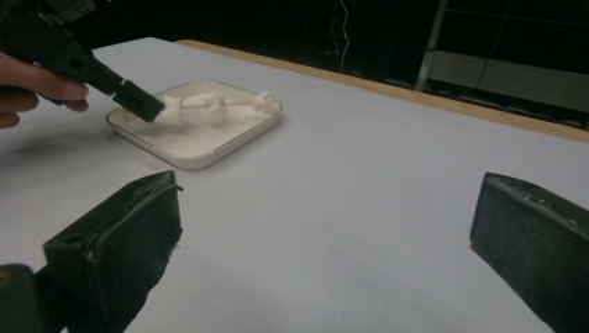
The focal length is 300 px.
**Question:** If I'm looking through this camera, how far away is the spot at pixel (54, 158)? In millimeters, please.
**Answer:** It's roughly 284 mm from the lens.

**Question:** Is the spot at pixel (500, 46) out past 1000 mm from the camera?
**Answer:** Yes.

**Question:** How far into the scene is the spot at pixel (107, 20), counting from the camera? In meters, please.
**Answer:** The camera is 0.940 m from the spot at pixel (107, 20).

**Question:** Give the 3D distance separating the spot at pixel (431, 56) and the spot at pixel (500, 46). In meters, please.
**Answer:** 0.311 m or so.

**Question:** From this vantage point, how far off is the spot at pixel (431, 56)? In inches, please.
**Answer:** I'd say 62.4 in.

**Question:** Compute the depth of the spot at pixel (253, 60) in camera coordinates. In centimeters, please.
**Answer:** I'd estimate 60.1 cm.

